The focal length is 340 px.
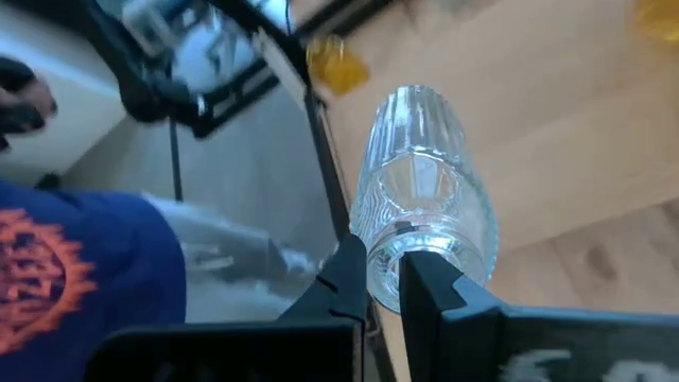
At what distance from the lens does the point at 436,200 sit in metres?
0.11

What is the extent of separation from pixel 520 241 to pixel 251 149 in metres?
1.75

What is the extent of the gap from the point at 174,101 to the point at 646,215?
27.46 inches

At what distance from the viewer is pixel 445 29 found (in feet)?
1.56

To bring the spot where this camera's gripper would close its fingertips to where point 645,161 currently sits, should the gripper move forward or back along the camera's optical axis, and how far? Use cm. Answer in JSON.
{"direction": "forward", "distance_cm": 10.9}

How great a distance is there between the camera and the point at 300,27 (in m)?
0.58

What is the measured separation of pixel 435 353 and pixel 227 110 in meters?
0.67

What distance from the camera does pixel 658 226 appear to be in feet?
1.04

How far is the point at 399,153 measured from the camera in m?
0.12

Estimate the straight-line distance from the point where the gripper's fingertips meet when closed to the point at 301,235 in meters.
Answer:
1.46

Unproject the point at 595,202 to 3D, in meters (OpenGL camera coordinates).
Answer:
(0.166, -0.007, -0.228)

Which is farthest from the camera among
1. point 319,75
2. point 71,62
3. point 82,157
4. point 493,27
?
point 82,157

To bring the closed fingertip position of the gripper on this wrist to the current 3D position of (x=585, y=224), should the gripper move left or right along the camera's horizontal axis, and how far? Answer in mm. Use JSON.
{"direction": "right", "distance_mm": 149}

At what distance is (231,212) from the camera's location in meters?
1.83

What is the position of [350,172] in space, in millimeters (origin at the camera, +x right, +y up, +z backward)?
(4, 19, -334)

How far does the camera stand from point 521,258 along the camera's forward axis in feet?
1.22

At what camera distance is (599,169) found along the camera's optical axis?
231mm

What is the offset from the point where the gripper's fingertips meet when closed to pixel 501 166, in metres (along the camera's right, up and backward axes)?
(0.109, 0.038, -0.155)

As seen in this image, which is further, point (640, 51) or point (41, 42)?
point (41, 42)

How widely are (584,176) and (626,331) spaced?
0.794 ft

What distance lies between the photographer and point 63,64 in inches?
91.91

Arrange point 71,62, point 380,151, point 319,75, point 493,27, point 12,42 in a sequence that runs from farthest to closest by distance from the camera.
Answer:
point 71,62, point 12,42, point 319,75, point 493,27, point 380,151

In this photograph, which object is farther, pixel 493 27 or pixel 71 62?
pixel 71 62

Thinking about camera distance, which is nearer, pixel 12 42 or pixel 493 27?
pixel 493 27

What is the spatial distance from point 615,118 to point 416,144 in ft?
0.64

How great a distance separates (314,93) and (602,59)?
15.59 inches

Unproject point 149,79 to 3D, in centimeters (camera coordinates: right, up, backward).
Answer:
(-34.9, 19.9, -60.4)
